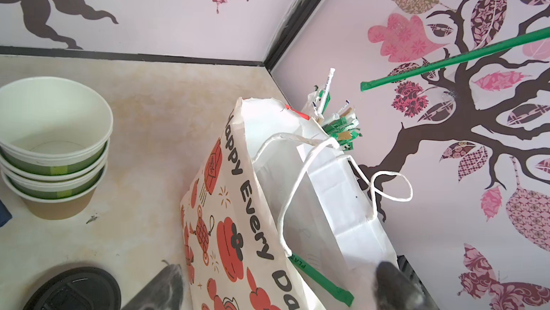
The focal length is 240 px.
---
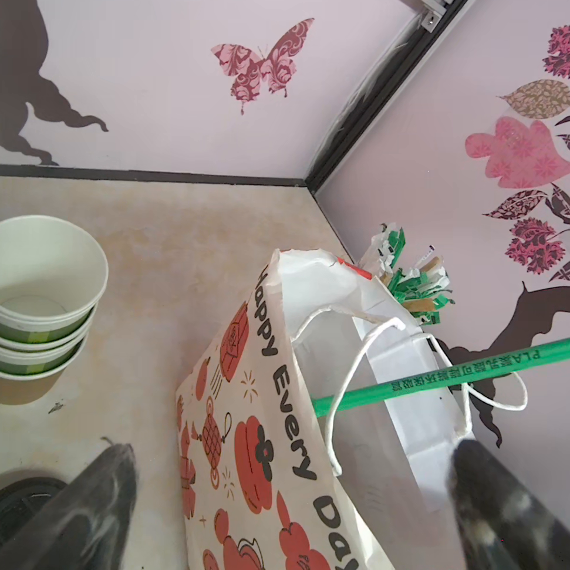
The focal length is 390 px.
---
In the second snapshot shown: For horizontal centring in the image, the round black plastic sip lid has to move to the right.
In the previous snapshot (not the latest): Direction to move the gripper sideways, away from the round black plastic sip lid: right.
